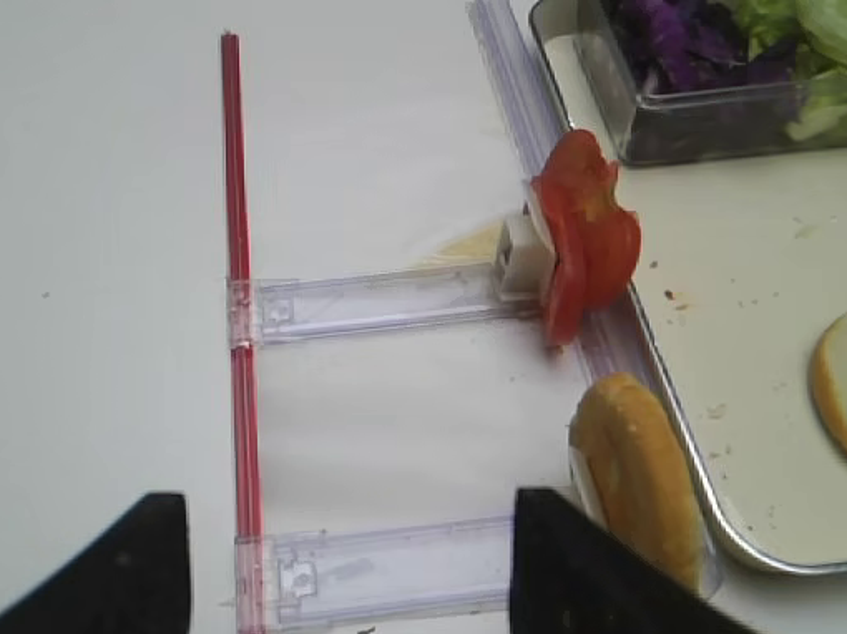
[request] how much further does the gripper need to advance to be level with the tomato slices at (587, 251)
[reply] 200 mm
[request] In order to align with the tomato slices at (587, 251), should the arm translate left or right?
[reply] right
